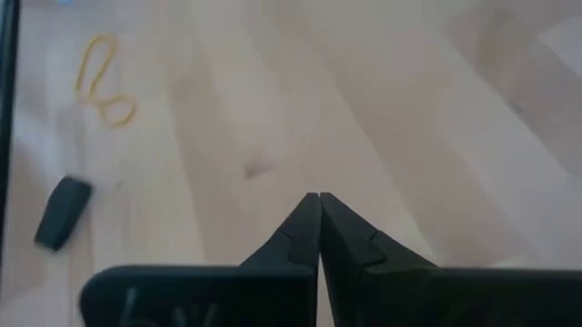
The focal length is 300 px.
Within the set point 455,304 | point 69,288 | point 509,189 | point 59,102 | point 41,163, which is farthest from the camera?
point 59,102

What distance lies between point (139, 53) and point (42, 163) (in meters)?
0.149

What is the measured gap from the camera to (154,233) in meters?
0.228

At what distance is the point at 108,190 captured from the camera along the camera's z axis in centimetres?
25.6

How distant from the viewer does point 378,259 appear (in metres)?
0.061

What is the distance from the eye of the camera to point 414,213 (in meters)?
0.187

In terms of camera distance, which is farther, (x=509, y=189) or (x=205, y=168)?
(x=205, y=168)

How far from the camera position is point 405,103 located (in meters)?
0.217

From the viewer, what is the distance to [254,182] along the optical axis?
0.732 ft

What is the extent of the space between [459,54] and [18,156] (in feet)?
1.393

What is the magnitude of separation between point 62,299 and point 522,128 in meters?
0.354

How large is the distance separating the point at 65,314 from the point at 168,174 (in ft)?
0.420

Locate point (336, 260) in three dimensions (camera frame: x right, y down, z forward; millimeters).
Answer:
(13, 27, 82)

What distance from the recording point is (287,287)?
1.32 inches

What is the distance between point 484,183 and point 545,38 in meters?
0.121

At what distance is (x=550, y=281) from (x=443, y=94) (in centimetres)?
20.5

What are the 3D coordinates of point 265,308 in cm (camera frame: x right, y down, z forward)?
(-0.3, 1.7, 3.5)

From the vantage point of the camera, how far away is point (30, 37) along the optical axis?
386 mm

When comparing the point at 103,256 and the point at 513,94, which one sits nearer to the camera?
the point at 513,94

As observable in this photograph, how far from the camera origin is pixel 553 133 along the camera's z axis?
0.602 feet

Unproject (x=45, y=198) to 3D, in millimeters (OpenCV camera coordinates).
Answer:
(-228, 33, 271)

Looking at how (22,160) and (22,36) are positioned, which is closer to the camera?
(22,160)

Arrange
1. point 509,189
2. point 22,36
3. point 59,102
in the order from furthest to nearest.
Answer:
point 22,36
point 59,102
point 509,189
